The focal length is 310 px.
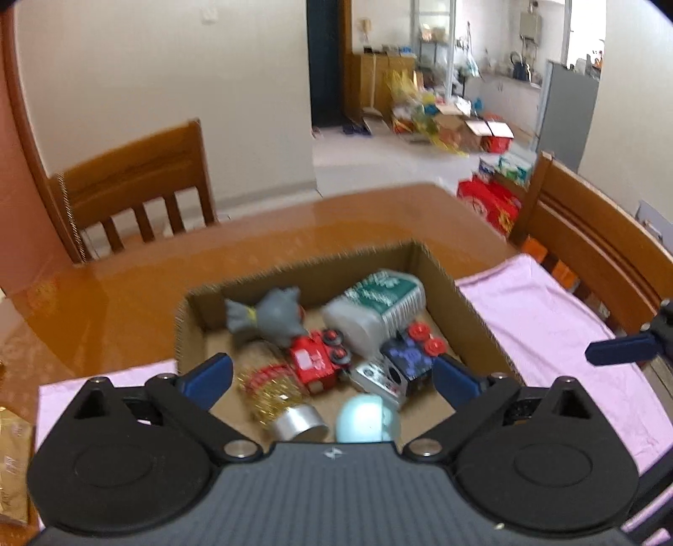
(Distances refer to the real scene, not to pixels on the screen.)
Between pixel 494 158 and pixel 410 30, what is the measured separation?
2.000 metres

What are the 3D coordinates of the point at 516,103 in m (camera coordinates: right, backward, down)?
(2.453, -3.152, -2.394)

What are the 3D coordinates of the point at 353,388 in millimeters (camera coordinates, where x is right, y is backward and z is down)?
(19, -272, 96)

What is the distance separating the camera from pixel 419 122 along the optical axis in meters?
2.955

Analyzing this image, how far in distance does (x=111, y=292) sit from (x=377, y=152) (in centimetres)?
268.0

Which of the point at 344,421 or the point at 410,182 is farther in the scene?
the point at 410,182

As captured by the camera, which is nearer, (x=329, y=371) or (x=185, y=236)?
(x=329, y=371)

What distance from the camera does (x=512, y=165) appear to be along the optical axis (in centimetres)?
148.5

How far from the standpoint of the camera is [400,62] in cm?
288.5

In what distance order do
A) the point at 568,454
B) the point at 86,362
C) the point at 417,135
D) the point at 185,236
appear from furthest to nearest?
the point at 417,135
the point at 185,236
the point at 86,362
the point at 568,454

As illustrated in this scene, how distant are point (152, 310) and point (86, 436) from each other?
0.355 metres

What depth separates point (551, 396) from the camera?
0.237 ft

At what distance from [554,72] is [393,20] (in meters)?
2.461

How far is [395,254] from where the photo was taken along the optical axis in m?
0.334

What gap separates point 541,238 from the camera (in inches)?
18.79

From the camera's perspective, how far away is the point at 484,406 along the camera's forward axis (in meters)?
0.075

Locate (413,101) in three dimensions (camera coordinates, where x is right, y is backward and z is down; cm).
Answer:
(90.1, -299.2, -202.4)

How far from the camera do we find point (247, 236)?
0.466 metres

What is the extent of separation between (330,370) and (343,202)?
0.351 meters

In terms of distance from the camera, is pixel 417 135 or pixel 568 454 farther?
pixel 417 135

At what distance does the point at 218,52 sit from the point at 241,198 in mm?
1000

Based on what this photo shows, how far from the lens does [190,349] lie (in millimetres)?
256

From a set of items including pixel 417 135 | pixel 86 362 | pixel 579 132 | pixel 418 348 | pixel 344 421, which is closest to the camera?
pixel 344 421
